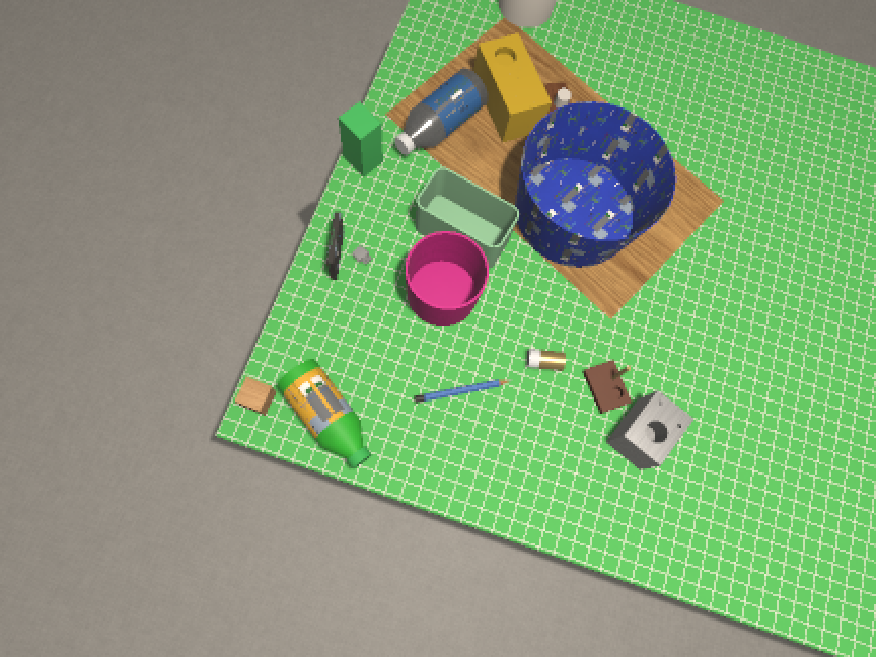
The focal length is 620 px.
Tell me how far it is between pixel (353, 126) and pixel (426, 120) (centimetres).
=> 11.5 cm.
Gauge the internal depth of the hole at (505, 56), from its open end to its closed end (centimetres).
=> 1.3 cm.
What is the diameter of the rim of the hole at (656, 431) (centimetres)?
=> 2.9 cm.
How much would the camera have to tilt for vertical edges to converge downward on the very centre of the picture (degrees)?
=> 18 deg.
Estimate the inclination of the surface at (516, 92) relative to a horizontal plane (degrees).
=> 1 deg.
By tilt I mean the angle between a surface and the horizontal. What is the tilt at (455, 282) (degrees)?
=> 0 deg.
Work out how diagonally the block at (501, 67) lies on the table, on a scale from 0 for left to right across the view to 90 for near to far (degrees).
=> 69 deg.
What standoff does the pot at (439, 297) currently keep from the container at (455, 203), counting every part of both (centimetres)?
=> 0.9 cm.
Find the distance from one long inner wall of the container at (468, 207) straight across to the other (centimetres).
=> 6.7 cm.
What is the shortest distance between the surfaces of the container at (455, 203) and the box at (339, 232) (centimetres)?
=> 10.4 cm.
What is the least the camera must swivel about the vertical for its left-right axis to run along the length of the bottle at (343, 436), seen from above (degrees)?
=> 52 deg.
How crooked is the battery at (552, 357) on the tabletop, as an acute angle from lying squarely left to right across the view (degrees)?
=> 5 deg.
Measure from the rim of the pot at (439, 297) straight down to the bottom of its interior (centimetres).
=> 8.1 cm.
